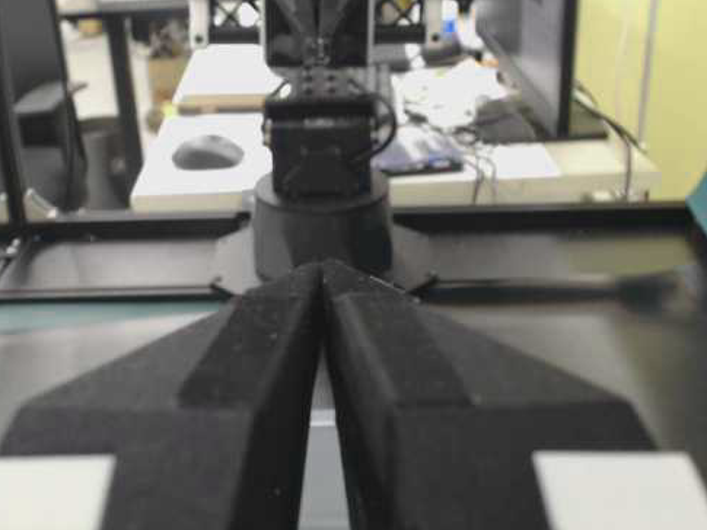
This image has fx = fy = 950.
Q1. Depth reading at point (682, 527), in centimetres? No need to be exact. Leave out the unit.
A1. 8

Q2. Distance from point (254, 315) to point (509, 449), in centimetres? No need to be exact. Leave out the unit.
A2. 5

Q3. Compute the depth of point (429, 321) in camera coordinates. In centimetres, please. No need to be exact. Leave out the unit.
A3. 12

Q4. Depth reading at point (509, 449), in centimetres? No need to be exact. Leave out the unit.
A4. 8

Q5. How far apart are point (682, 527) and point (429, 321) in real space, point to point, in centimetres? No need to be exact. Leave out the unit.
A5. 5

